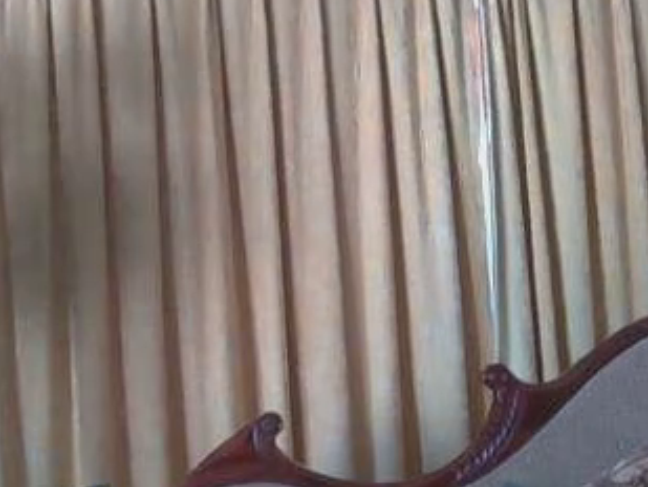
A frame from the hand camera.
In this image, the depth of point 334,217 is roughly two hundred fifty-seven centimetres.
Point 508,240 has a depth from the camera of two hundred fifty-nine centimetres.
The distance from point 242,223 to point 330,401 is sixty-one centimetres.
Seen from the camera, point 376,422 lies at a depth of two hundred fifty-two centimetres.
